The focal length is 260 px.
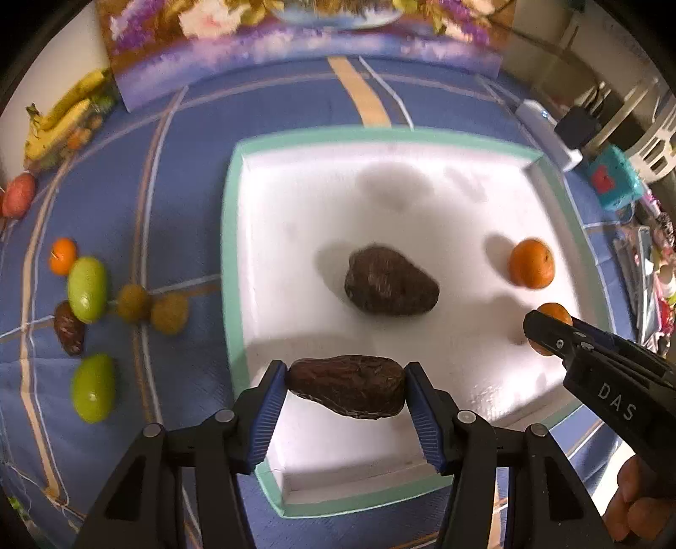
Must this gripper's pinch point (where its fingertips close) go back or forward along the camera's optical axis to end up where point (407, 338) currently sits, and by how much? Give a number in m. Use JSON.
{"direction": "forward", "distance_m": 0.020}

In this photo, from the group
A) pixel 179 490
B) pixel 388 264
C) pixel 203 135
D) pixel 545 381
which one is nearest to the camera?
pixel 179 490

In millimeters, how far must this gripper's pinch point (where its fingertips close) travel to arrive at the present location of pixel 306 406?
34

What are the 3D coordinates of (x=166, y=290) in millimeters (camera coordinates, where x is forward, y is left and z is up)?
(148, 119, 4)

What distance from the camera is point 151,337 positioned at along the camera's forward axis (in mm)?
139

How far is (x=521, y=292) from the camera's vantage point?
16.5 centimetres

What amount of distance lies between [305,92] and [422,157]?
0.451 ft

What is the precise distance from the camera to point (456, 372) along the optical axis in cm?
14.8

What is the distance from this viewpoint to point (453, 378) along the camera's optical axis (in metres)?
0.147

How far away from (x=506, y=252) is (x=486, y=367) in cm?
9.1

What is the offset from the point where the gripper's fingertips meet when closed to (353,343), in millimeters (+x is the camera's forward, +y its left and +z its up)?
(17, -7, 8)

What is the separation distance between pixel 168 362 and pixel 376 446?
0.140 m

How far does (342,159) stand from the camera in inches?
7.04

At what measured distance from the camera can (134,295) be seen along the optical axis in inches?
5.06

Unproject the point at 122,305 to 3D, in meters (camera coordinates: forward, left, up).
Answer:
(0.124, 0.143, -0.006)

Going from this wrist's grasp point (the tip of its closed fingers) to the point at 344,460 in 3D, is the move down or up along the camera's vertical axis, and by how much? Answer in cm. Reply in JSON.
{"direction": "down", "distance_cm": 6.1}

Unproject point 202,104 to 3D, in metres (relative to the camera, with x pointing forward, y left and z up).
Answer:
(0.194, 0.151, 0.208)

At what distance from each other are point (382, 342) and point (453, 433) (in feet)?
0.275

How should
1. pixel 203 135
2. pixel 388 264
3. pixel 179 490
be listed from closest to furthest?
pixel 179 490
pixel 388 264
pixel 203 135

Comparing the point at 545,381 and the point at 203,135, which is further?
the point at 203,135

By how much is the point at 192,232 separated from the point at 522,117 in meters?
0.433

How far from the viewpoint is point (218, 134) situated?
0.181m

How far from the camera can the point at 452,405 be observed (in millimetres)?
79

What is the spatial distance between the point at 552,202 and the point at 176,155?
1.198 ft

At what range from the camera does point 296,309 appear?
0.150 m

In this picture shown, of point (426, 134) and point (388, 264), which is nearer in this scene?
point (388, 264)
